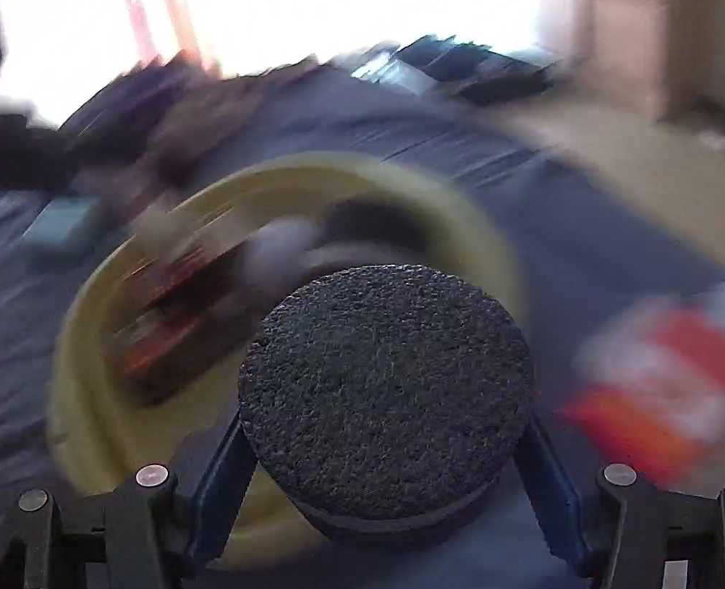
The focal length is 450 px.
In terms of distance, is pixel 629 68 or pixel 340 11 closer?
pixel 629 68

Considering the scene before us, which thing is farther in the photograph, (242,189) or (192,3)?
(192,3)

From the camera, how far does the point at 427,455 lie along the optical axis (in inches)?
3.25

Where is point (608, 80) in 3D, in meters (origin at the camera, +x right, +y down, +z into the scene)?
(0.894, -0.786, 1.349)

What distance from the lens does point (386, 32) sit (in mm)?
1794

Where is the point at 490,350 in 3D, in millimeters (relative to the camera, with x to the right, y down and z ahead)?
(27, 12, 94)

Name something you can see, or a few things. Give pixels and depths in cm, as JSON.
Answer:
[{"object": "dark round foam-topped puck", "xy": [387, 378], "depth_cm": 9.3}]

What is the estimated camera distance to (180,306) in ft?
0.82

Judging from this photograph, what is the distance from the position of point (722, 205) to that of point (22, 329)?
1517mm

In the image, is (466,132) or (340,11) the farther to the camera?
(340,11)

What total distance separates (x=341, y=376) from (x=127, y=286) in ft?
0.77

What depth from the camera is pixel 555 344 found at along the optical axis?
0.22 meters

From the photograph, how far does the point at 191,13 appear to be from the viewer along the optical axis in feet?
4.82

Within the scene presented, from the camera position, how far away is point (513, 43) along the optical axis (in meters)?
1.63

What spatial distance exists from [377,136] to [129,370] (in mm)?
313

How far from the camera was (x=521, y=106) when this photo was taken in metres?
1.55

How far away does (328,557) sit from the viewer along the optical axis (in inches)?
7.42

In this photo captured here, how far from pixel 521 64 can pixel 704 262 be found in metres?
1.54
